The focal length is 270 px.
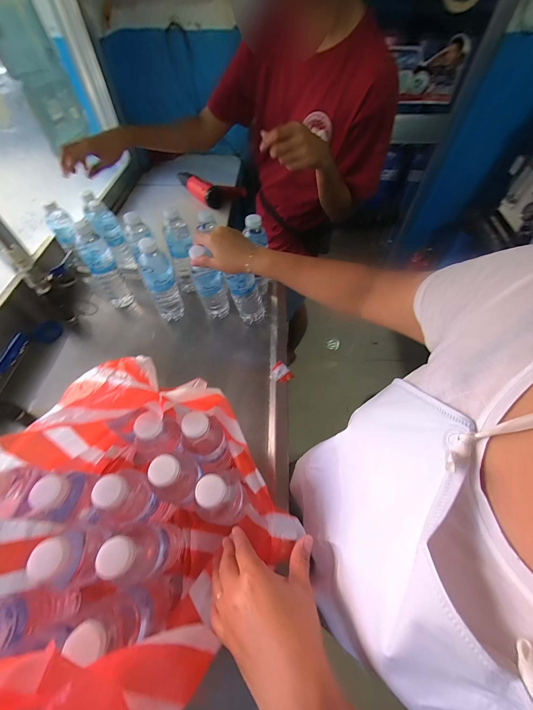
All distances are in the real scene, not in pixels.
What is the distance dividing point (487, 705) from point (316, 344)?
5.417ft

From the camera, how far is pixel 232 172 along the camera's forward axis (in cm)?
122.6

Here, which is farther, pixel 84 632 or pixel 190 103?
pixel 190 103

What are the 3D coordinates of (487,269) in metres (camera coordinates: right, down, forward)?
(0.199, -0.077, 0.245)

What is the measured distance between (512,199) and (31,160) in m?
1.685

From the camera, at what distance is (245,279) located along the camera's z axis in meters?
0.552

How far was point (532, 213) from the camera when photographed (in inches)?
43.73

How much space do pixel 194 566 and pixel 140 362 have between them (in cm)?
31.4

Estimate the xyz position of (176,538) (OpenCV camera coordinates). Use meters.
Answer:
(-0.143, 0.290, 0.430)

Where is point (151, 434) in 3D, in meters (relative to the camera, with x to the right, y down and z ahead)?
(-0.140, 0.097, 0.332)

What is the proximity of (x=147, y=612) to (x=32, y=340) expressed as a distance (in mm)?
618

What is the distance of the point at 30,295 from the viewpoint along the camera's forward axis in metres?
0.604

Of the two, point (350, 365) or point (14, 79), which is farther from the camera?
point (350, 365)

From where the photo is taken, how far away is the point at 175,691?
0.212 m

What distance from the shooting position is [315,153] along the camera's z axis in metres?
0.540

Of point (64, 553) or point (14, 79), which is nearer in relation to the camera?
point (64, 553)

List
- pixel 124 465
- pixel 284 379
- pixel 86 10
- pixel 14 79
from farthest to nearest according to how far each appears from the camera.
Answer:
1. pixel 86 10
2. pixel 14 79
3. pixel 284 379
4. pixel 124 465

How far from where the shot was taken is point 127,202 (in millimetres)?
1172

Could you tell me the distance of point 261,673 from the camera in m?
0.202

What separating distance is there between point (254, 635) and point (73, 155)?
0.920 metres

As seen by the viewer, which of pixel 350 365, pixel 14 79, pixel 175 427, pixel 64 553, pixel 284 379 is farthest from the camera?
pixel 350 365

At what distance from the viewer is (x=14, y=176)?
647mm

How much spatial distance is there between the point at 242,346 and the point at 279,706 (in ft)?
1.936
